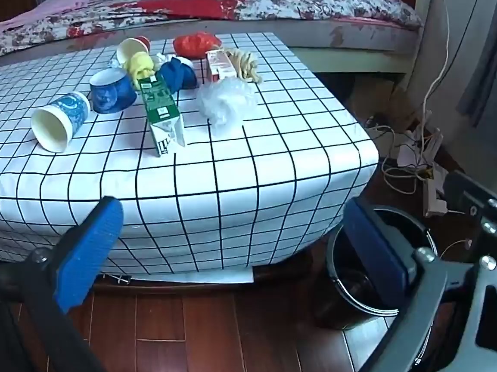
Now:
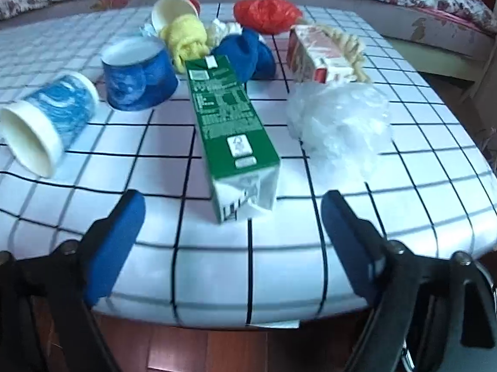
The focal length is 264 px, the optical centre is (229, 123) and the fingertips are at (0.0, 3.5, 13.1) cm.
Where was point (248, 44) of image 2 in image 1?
[173, 65]
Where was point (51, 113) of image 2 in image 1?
[67, 112]
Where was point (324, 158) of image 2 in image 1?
[215, 121]
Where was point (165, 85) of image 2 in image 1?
[129, 98]
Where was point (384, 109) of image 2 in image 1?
[245, 89]
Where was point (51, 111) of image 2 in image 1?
[66, 110]
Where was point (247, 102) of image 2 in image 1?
[170, 95]
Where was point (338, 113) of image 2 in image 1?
[216, 95]
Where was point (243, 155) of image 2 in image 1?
[164, 114]
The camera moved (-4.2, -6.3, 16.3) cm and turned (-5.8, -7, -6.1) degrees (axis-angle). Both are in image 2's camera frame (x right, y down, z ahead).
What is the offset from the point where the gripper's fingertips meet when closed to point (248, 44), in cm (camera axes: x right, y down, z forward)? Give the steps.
Match in image 1: (173, 65)
Lens distortion: too large to triangulate
Depth by eye ≈ 23.5 cm
Right of the camera ≈ 1.7 cm
Down from the camera ≈ -7.3 cm
From the fingertips = (right, down, depth) − fingertips = (1.7, -7.3, 23.5) − (0.0, 3.5, 13.1) = (1.7, -10.8, 10.4) cm
Between the fingers? no
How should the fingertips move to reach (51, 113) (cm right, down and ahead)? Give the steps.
Match in image 1: (67, 112)
Lens distortion: too large to triangulate
Depth by eye ≈ 17.1 cm
Right of the camera ≈ -13.8 cm
Down from the camera ≈ -0.8 cm
From the fingertips = (right, down, depth) − fingertips = (-13.8, -0.8, 17.1) − (0.0, 3.5, 13.1) = (-13.8, -4.3, 4.0) cm
Between the fingers? no
